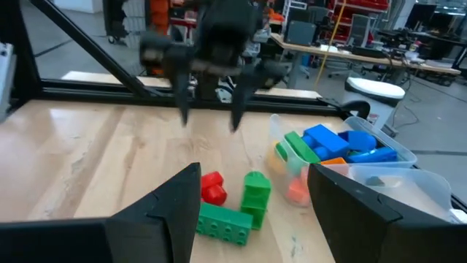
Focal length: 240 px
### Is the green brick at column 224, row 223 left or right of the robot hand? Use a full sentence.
Compared with the jaws, the green brick at column 224, row 223 is off to the left.

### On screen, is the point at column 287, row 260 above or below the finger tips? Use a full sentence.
In the photo, the point at column 287, row 260 is below the finger tips.

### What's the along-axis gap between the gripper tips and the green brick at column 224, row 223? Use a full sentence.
Looking down the gripper's axis, the fingertips are behind the green brick at column 224, row 223 by 4.4 inches.

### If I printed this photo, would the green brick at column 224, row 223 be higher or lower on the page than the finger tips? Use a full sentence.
In the photo, the green brick at column 224, row 223 appears lower than the finger tips.

